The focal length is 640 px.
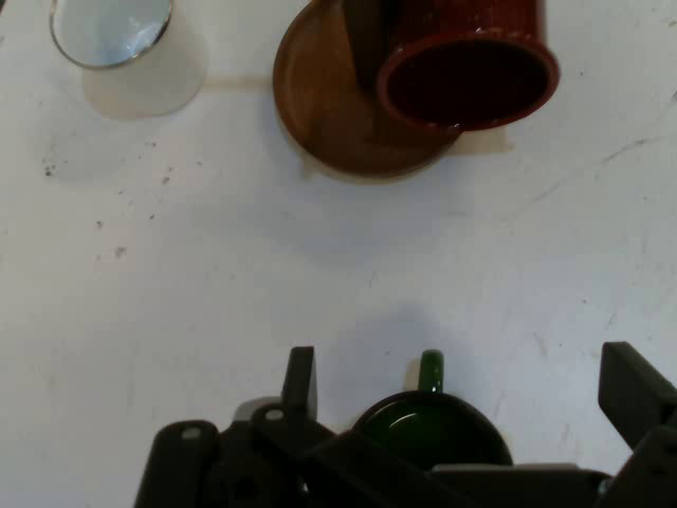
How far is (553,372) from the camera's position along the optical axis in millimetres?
404

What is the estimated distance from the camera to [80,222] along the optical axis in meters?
0.486

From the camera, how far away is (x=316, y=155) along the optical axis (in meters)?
0.452

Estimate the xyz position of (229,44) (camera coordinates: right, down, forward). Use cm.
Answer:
(-8.6, -16.3, 50.1)

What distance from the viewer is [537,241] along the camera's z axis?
424 mm

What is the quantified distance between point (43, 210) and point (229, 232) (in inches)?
5.91

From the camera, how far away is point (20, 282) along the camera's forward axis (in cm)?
48.2

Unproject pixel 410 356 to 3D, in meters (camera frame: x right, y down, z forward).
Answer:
(0.047, 0.068, 0.421)

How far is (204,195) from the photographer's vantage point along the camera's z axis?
1.557 feet

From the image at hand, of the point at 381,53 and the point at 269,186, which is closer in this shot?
the point at 381,53

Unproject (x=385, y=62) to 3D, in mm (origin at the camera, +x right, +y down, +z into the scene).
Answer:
(25, -103, 347)

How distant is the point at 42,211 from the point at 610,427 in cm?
42.7

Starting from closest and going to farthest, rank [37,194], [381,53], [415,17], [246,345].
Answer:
1. [415,17]
2. [381,53]
3. [246,345]
4. [37,194]

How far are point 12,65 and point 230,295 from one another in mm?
278

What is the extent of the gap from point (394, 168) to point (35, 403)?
0.303 m

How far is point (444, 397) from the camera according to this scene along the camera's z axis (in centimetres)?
35.7

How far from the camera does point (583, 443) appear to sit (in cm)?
39.1

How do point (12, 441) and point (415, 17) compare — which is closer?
point (415, 17)

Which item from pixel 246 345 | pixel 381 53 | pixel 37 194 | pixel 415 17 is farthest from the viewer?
pixel 37 194

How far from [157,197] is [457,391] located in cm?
25.8

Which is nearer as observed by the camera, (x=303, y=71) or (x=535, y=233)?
(x=535, y=233)

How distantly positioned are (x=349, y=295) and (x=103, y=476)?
20.7 cm

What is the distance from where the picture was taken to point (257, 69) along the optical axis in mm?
491
